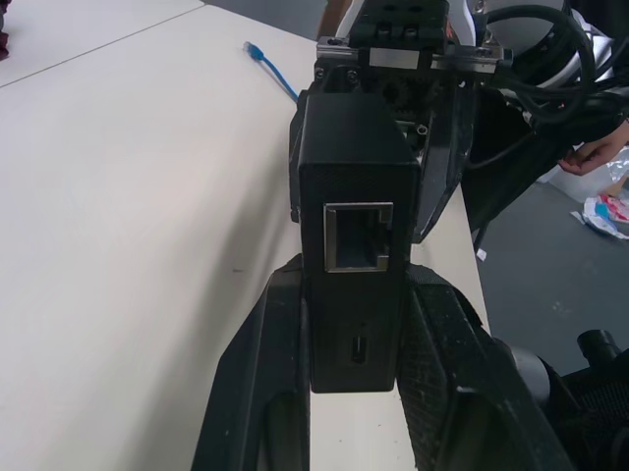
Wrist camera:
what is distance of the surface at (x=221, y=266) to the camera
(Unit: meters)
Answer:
The depth is 0.233 m.
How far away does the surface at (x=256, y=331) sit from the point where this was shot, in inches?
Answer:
2.7 in from the camera.
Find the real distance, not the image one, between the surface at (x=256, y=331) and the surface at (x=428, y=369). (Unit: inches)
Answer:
roughly 1.2 in
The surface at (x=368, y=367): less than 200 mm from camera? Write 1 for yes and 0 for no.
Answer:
1
